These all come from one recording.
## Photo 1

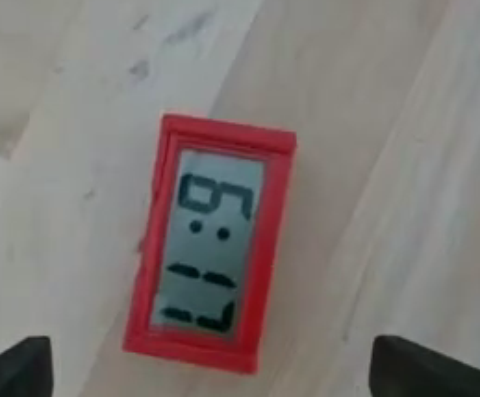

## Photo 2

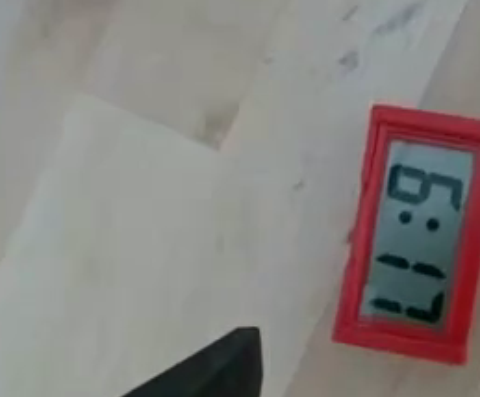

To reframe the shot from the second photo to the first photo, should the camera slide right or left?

right

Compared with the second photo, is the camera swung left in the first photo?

no

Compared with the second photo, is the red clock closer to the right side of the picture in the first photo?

no

